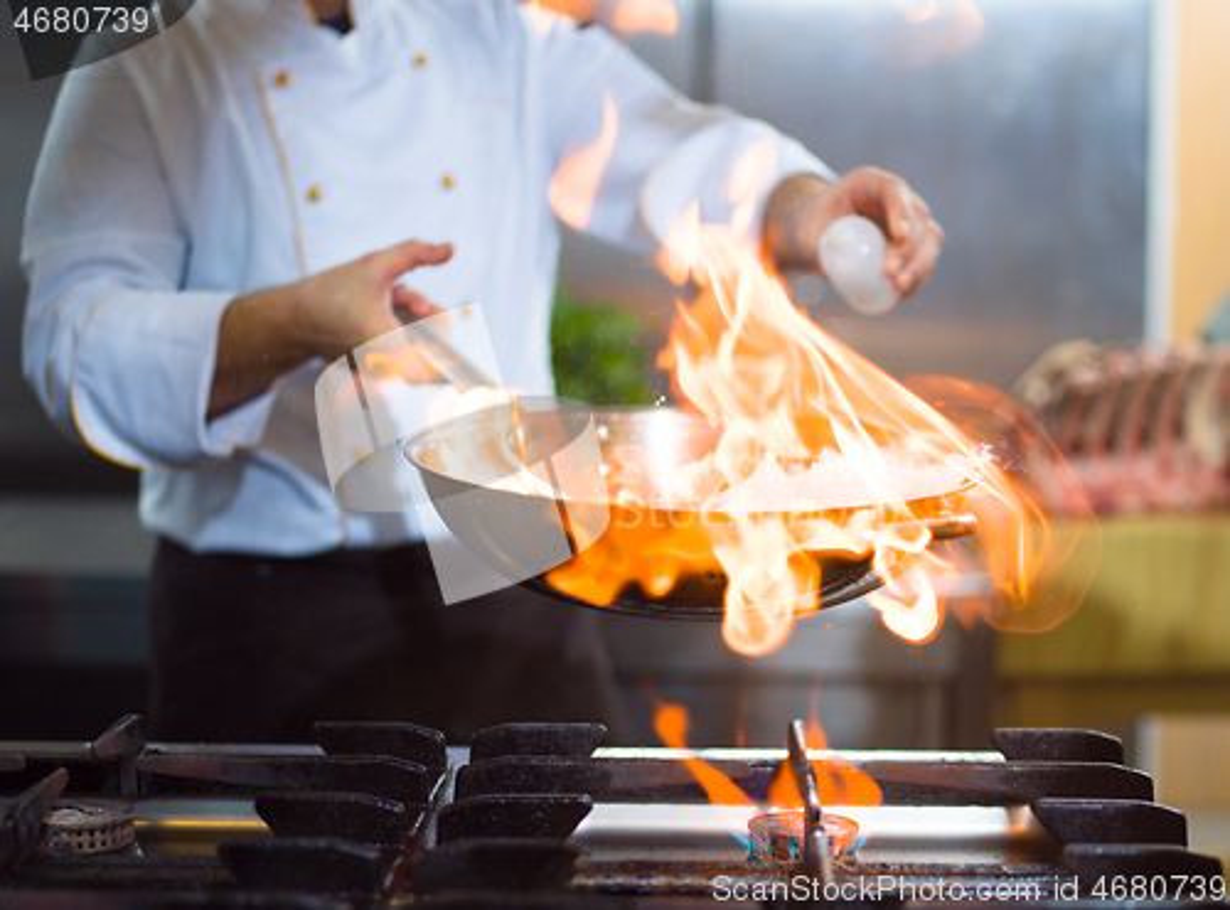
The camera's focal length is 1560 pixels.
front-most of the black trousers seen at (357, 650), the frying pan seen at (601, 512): the frying pan
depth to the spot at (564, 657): 109.1cm
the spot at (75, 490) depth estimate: 105.1cm
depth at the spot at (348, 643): 105.7cm
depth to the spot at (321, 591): 104.8cm
